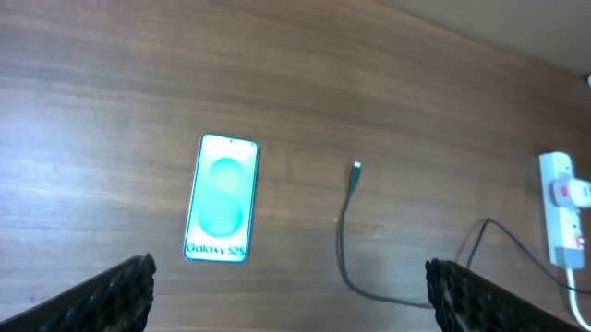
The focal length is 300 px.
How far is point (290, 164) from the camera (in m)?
0.395
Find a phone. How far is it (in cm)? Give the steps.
Position in the image: (224, 181)
Edges: (214, 260), (231, 138)
Size in the image = √((231 - 214)² + (260 - 138)²) = 123 px
True size ≈ 14.4 cm
Distance from the camera = focal length · true size / size in the image = 300 · 14.4 / 123 = 35.1 cm
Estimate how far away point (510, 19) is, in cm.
53.0
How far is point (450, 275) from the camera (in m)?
0.089
